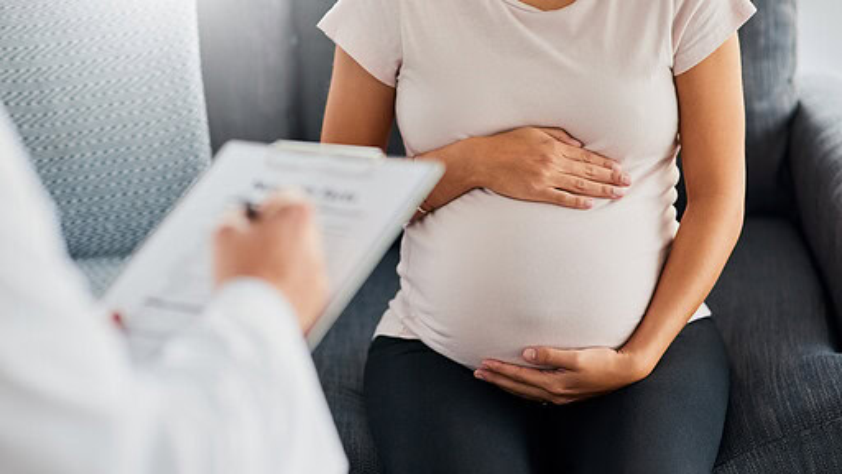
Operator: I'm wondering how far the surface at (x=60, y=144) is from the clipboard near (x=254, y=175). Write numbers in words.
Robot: Sixty-four centimetres.
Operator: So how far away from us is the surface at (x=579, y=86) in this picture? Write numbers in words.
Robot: One hundred fifty-eight centimetres.
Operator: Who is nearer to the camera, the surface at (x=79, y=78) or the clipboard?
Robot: The clipboard.
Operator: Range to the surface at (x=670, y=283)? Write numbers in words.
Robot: One hundred fifty-eight centimetres.
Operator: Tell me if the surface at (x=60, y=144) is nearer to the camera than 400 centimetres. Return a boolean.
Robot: True
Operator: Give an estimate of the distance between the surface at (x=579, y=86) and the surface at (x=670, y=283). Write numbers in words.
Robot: Twenty-three centimetres.
